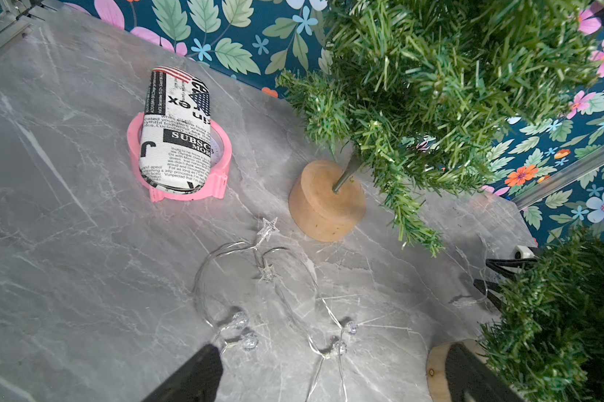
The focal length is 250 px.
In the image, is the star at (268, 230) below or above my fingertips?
above
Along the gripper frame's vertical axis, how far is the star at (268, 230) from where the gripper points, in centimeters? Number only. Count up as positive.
-7.4
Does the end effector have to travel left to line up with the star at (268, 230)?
yes
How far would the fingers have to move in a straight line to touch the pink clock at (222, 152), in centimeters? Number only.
28.9
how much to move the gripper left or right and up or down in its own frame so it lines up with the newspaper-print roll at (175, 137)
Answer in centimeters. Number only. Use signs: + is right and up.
[-16.1, 4.5]
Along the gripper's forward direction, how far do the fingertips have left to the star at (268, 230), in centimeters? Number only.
22.3
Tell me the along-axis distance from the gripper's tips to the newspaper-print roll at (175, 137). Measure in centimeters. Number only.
18.9
